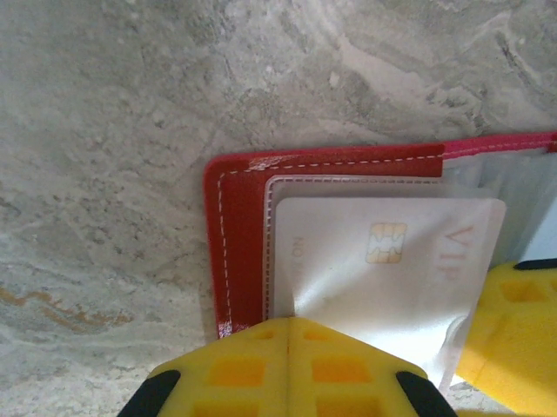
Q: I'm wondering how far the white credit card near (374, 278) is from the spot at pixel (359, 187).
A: I get 2.5 cm.
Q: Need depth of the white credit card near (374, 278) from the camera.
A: 8.7 cm, roughly.
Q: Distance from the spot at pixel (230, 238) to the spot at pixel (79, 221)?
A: Best guess: 3.1 cm.
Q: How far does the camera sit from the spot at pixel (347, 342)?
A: It's roughly 7.4 cm from the lens.
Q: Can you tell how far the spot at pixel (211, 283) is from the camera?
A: Depth: 8.5 cm.
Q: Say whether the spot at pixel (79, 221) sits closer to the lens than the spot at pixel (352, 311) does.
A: yes
